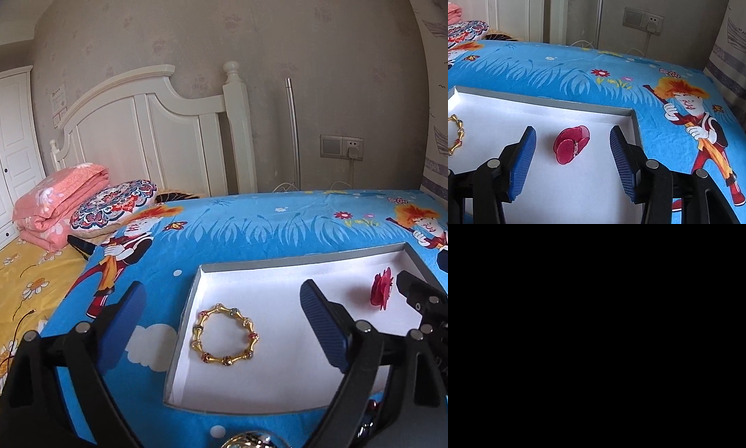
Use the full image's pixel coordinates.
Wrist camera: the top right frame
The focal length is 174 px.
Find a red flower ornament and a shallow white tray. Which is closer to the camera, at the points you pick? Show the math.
Red flower ornament: at (571, 143), depth ≈ 17.7 cm
Shallow white tray: at (544, 103), depth ≈ 24.2 cm
Comparison: 17.7 < 24.2
Closer: red flower ornament
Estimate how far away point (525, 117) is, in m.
0.24
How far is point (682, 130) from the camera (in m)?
0.24
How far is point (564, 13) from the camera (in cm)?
74.7
